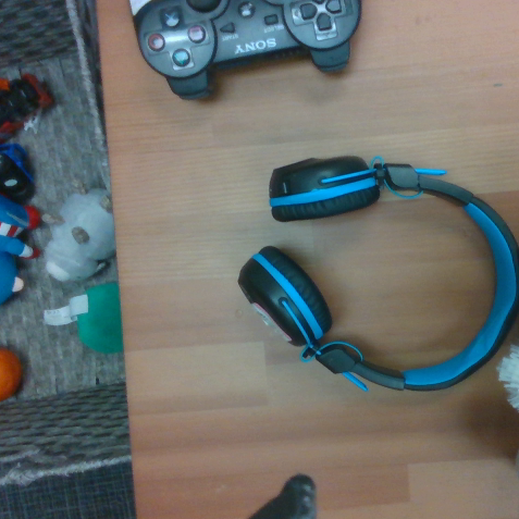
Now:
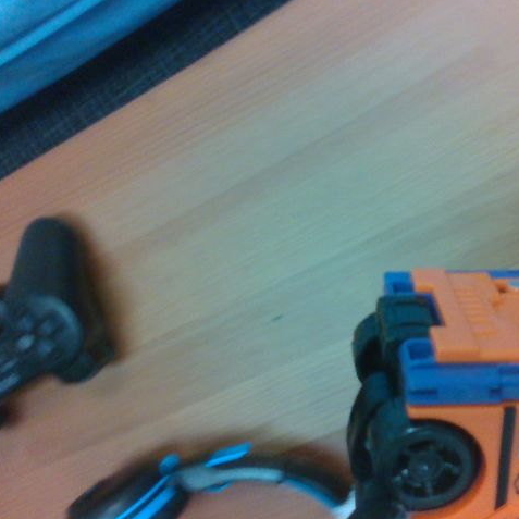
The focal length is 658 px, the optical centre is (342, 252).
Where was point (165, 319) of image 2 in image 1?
[394, 55]
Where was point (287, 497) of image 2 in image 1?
[445, 232]
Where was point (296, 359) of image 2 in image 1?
[494, 125]
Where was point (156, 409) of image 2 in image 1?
[357, 127]
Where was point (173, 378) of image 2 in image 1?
[383, 106]
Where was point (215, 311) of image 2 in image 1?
[440, 64]
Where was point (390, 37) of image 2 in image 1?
out of view
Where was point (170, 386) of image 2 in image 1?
[377, 112]
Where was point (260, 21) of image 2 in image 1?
out of view
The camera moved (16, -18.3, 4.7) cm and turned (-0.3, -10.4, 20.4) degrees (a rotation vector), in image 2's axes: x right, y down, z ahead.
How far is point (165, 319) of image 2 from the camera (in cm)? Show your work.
In image 1: (394, 55)
Lens distortion: small
Without the rotation = (394, 55) rotated by (0.3, 10.4, -20.4) degrees = (439, 20)
Parallax in y = 20 - 319 = -299 px
Pixels from centre = 20 - 252 = -232 px
Depth = (focal length × move down - pixels from centre × move ahead) / parallax = (658 × (-18.3) - (-232) × 4.7) / (-299) = (-12041.4 - (-1090.4)) / (-299) = -10951 / (-299) = 36.6 cm
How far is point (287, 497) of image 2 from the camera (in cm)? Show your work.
In image 1: (445, 232)
Lens distortion: small
Without the rotation = (445, 232) rotated by (0.3, 10.4, -20.4) degrees = (555, 170)
Parallax in y = 170 - 497 = -327 px
Pixels from centre = 170 - 252 = -82 px
Depth = (focal length × move down - pixels from centre × move ahead) / parallax = (658 × (-18.3) - (-82) × 4.7) / (-327) = (-12041.4 - (-385.4)) / (-327) = -11656 / (-327) = 35.6 cm
